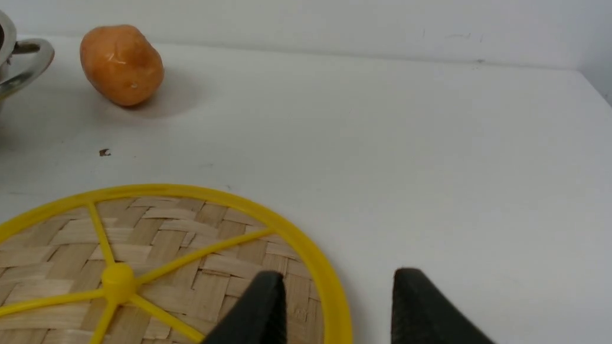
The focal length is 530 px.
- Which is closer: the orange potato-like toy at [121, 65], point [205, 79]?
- the orange potato-like toy at [121, 65]
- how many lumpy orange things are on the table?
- there's just one lumpy orange thing.
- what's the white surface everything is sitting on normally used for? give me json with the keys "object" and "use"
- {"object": "table", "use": "putting things on"}
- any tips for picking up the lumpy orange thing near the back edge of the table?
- grip it gently around its sides, since it's rounded and could roll away.
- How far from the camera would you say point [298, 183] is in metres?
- 0.385 metres
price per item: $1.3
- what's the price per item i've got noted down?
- the price per item is $1.3.
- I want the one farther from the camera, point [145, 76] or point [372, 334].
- point [145, 76]
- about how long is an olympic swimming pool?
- 50 metres
